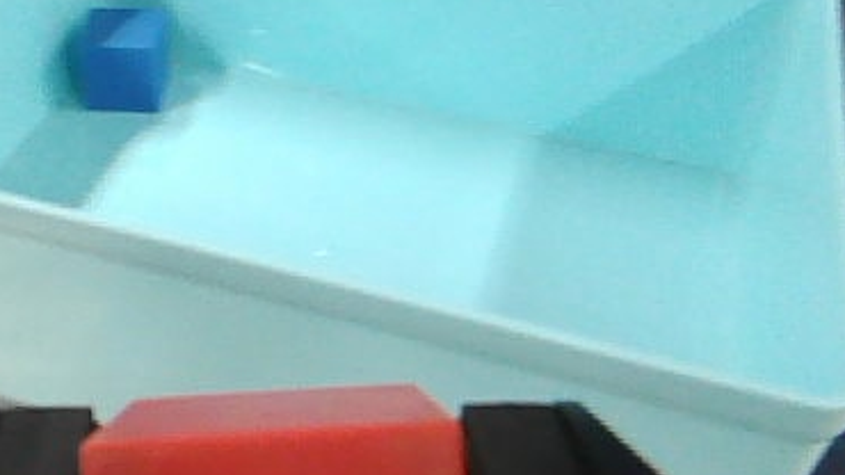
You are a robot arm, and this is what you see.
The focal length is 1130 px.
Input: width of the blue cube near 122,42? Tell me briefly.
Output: From the image, the width of the blue cube near 122,42 is estimated at 42 mm.
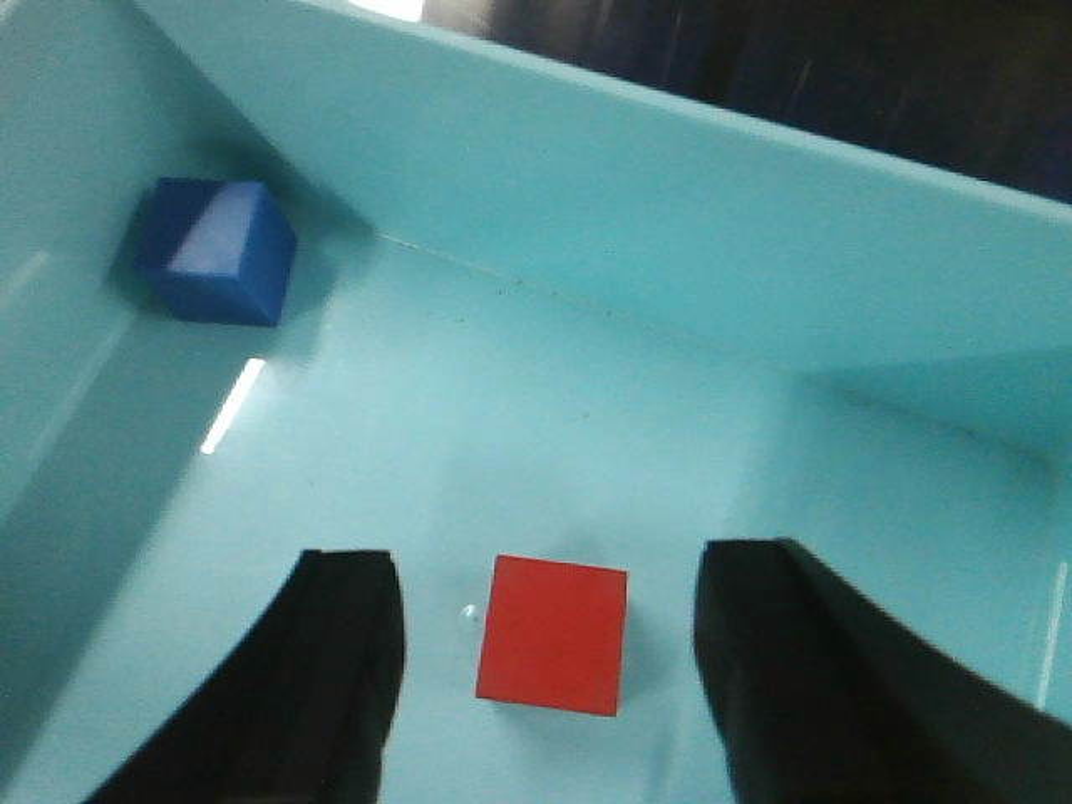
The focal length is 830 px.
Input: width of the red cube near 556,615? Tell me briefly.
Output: From the image, the width of the red cube near 556,615 is estimated at 35 mm.
